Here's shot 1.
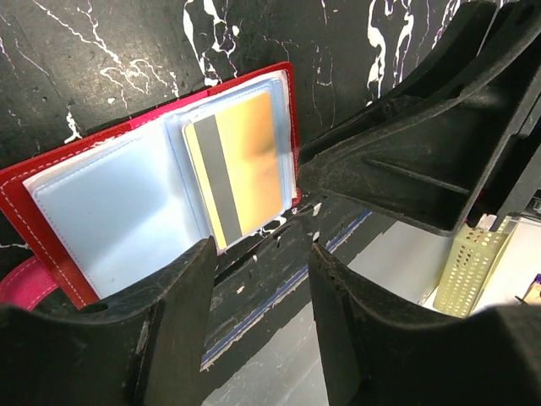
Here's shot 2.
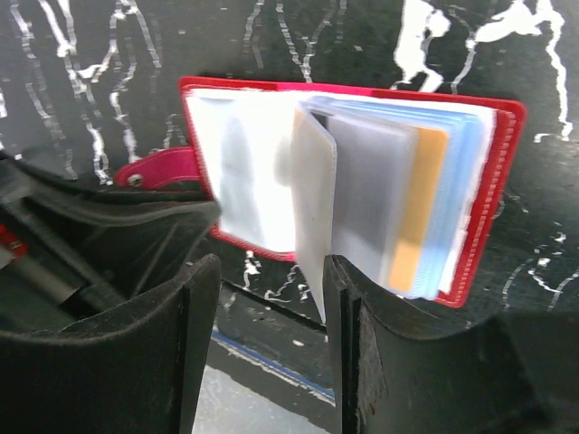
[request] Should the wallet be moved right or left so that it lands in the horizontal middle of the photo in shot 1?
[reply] right
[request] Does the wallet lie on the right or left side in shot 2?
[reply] right
